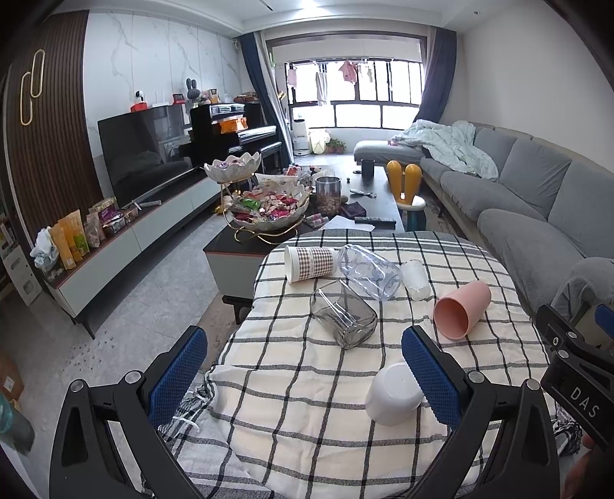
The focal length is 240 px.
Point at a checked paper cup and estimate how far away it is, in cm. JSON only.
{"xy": [309, 263], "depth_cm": 42.9}
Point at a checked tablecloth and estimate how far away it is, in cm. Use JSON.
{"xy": [307, 384], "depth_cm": 28.6}
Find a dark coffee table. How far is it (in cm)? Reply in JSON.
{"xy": [382, 206], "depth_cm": 96.7}
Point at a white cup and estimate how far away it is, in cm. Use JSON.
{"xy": [393, 393], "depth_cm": 20.2}
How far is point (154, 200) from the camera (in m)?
1.52
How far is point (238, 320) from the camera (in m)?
0.99
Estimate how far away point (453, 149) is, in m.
1.71
